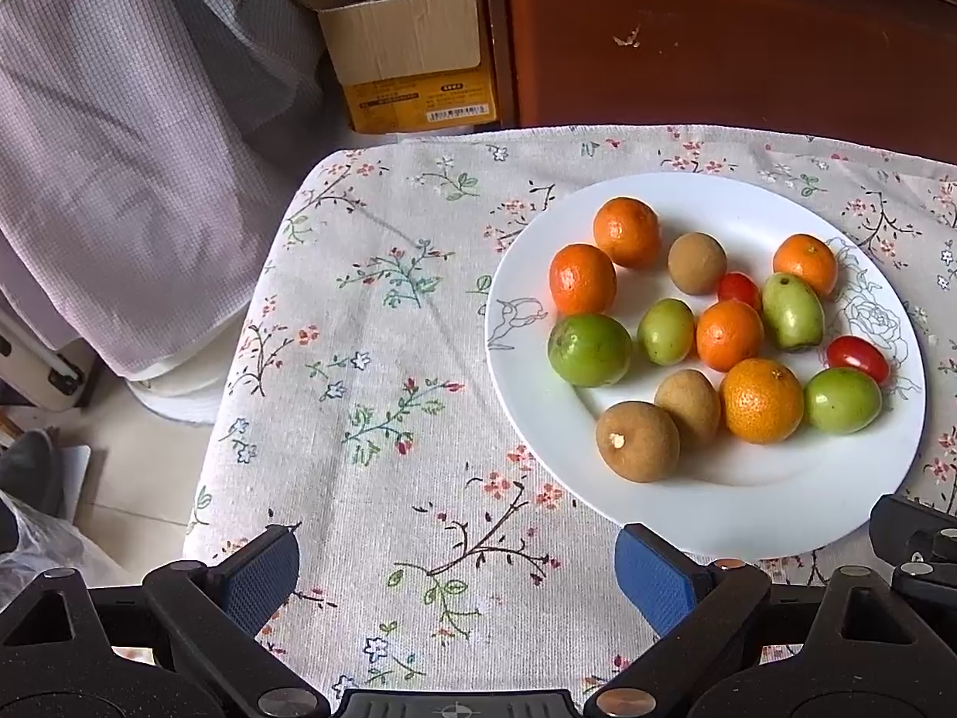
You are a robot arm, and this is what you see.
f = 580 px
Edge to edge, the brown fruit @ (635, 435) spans 1.1 inches.
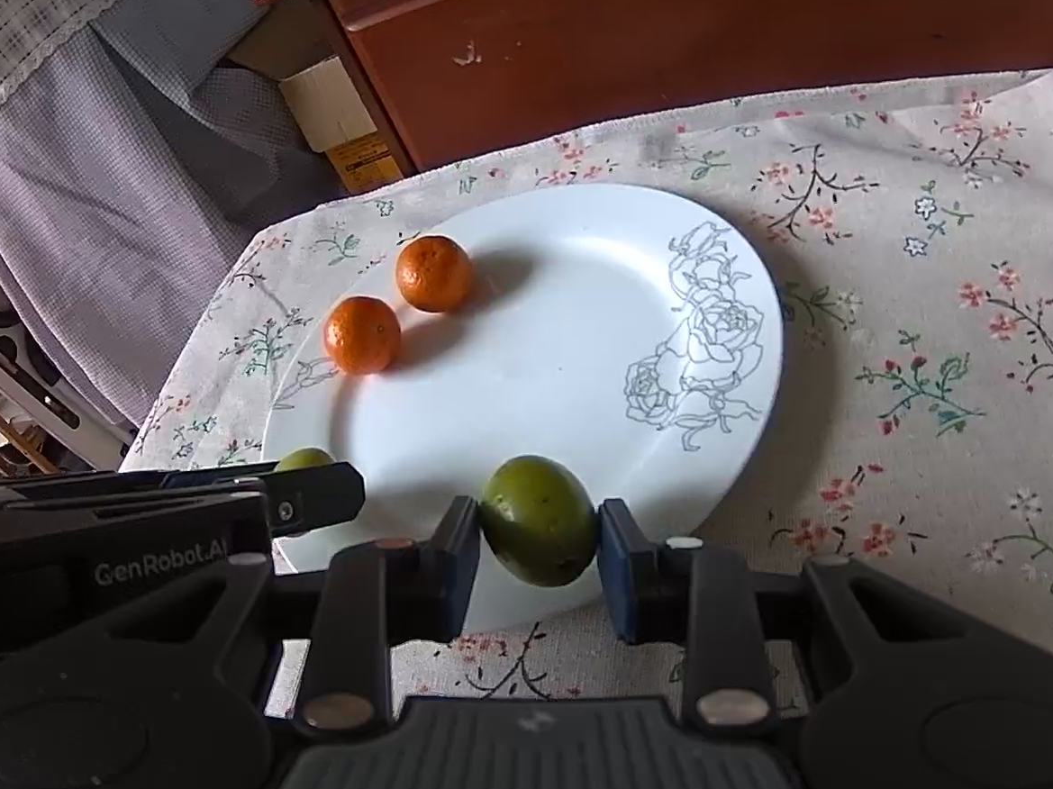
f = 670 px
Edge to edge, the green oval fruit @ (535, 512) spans 1.1 inches.
